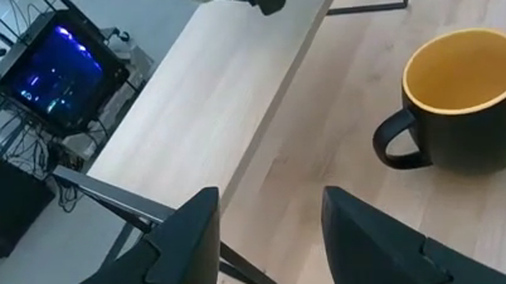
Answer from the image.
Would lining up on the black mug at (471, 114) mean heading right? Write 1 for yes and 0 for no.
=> 1
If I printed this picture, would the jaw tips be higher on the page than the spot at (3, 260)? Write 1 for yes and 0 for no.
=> 1.
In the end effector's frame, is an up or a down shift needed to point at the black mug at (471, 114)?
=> Down.
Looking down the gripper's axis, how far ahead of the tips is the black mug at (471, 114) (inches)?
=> 7.3 in forward.
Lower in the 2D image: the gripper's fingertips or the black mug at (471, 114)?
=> The gripper's fingertips.
